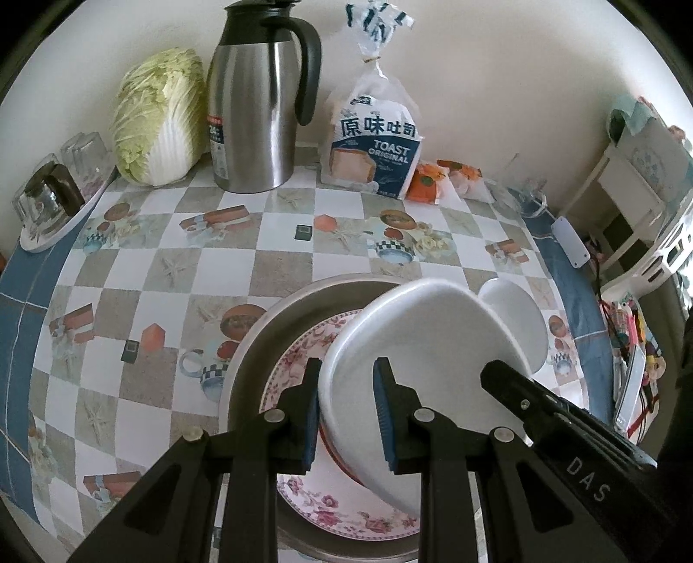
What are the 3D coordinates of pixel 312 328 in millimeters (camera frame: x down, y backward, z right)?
(23, -196, -25)

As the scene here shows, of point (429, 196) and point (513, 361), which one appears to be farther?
point (429, 196)

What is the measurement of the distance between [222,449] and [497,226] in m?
0.49

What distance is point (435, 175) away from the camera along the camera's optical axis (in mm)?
374

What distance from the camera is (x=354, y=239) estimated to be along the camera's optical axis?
1.069 ft

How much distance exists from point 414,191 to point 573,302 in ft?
1.21

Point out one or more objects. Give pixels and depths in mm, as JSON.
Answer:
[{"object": "steel thermos jug", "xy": [254, 98], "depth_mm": 233}, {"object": "white bowl", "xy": [415, 342], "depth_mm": 150}, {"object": "grey metal pan", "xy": [260, 346], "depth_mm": 183}, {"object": "pink floral plate", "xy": [298, 356], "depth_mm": 191}, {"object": "cabbage", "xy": [160, 118], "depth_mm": 209}, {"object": "toast bag", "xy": [371, 134], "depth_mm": 288}]

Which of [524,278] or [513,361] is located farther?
[524,278]

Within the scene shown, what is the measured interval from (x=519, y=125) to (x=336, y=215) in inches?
17.65

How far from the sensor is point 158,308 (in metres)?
0.23

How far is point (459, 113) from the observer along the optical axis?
0.38 m

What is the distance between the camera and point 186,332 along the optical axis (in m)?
0.23

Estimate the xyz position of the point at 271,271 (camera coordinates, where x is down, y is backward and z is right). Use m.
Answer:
(-0.028, -0.281, -0.081)

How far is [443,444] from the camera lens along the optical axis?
6.4 cm

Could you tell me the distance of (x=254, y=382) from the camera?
0.17 metres

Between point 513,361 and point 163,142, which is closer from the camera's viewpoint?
point 513,361

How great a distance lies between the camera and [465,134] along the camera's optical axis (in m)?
0.41

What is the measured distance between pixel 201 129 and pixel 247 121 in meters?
0.10
